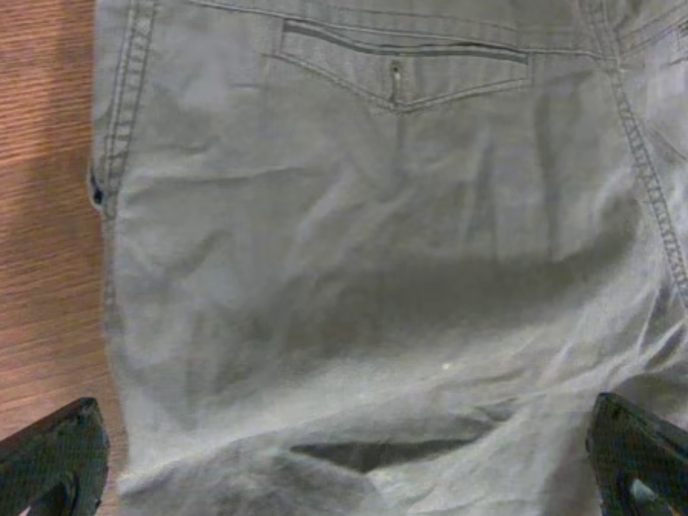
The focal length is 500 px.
**Question:** To aim straight at the back pocket at x=406, y=63, how far up or down in the gripper's frame should the gripper travel?
**Answer:** Roughly 0.044 meters up.

**Question:** How far must you still advance to be level with the back pocket at x=406, y=63?
**Answer:** 0.201 meters more.

**Question:** Looking at the image, how far left or right of the fingertips is the back pocket at x=406, y=63?
**Answer:** It comes to 0.028 meters right.

